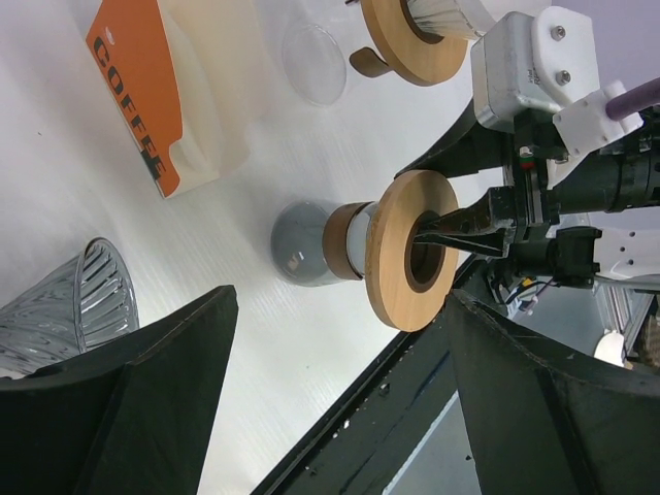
[INFO] the surface at (480, 168) distance from viewpoint (centimeters): 29.5
[INFO] how much farther the surface at (598, 348) is than the surface at (150, 340) (centimeters): 82.3
[INFO] depth to the grey vessel at (301, 244) (centimeters): 39.8
